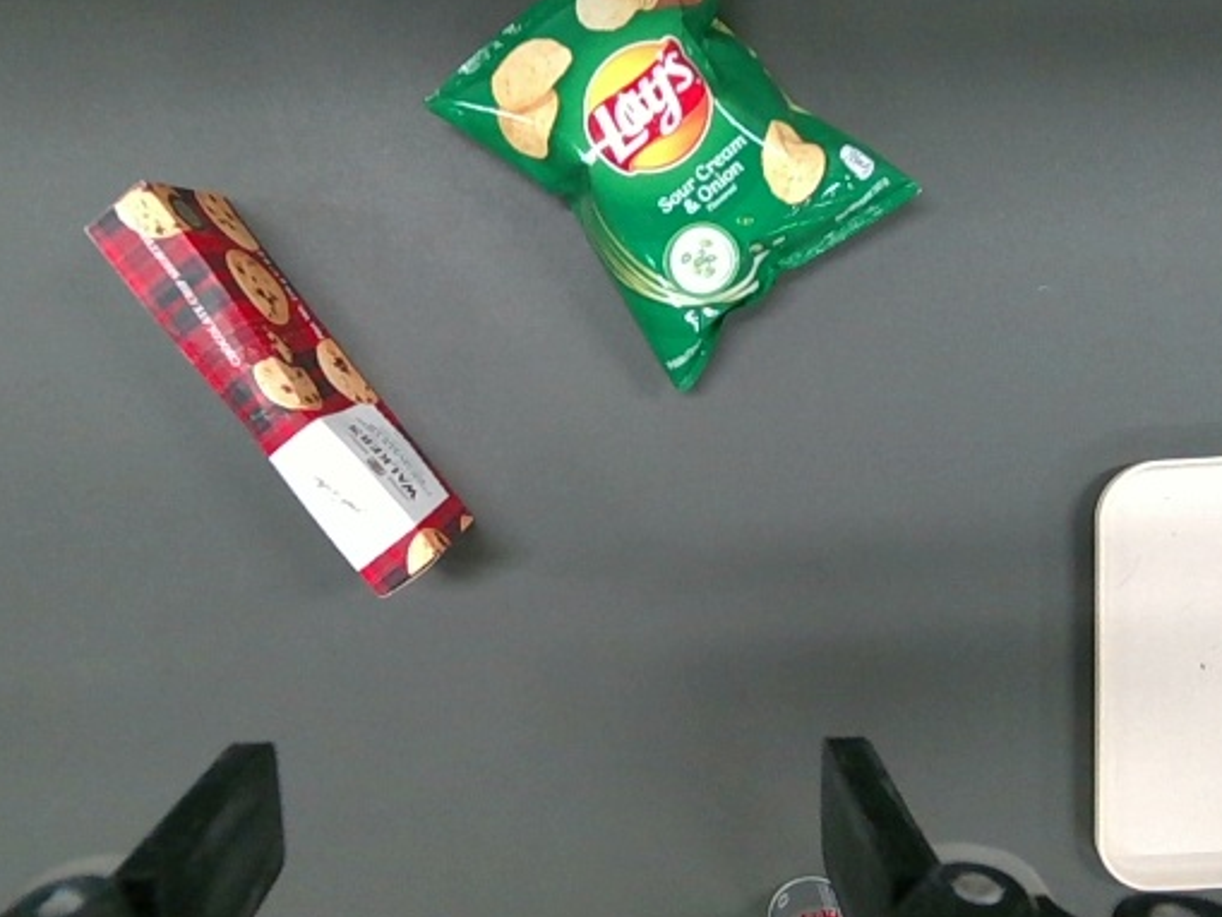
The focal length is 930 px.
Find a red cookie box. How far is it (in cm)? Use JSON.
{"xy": [181, 246], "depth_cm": 46.0}
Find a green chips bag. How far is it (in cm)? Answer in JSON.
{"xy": [618, 94], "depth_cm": 45.0}
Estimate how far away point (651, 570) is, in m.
0.559
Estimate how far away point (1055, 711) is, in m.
0.566
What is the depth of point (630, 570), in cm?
55.9
